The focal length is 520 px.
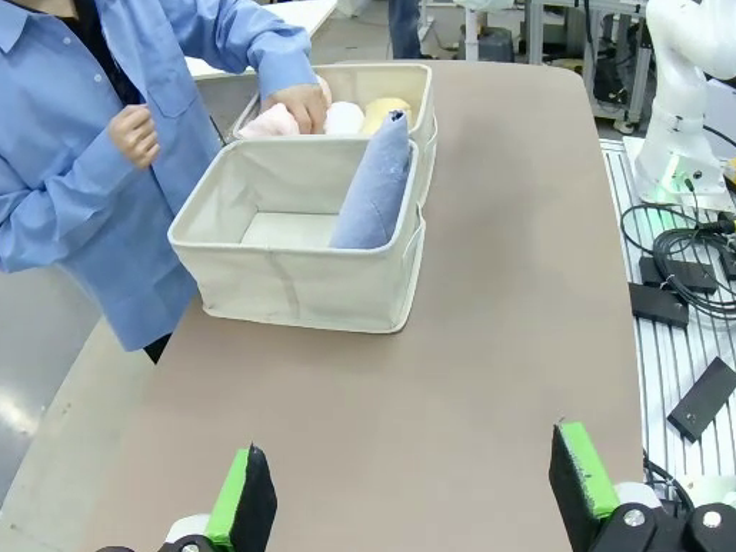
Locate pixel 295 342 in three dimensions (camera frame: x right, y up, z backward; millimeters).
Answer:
(-91, -82, -635)

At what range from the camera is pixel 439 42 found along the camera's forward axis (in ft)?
10.858

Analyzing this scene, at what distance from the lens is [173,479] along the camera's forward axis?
519 mm

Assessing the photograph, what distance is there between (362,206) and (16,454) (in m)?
1.716

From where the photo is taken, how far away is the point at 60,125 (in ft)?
1.868

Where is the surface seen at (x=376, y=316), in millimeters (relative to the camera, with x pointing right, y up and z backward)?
(10, -48, -613)

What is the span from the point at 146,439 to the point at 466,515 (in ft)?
1.232

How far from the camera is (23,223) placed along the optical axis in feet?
1.833

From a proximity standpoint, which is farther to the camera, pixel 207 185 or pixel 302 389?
pixel 207 185

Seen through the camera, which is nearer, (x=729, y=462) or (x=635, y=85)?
(x=729, y=462)

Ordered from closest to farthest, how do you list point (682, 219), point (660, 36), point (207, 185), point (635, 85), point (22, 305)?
point (207, 185)
point (660, 36)
point (682, 219)
point (22, 305)
point (635, 85)

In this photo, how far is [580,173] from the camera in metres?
0.807

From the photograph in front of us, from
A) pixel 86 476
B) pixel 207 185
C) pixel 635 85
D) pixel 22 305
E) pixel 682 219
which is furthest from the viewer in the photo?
pixel 635 85

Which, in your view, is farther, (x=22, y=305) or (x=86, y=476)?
(x=22, y=305)

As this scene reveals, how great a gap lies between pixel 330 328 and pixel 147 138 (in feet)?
1.118

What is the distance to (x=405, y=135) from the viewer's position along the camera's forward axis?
1.993 feet

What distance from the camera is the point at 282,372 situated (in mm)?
607

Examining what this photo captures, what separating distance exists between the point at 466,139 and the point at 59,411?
1.656m

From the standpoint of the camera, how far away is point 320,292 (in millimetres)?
597

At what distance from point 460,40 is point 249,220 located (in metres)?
2.939

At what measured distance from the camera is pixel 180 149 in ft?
2.493

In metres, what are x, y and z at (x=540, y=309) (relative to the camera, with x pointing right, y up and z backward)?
(0.220, -0.041, -0.632)

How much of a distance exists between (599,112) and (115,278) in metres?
2.586
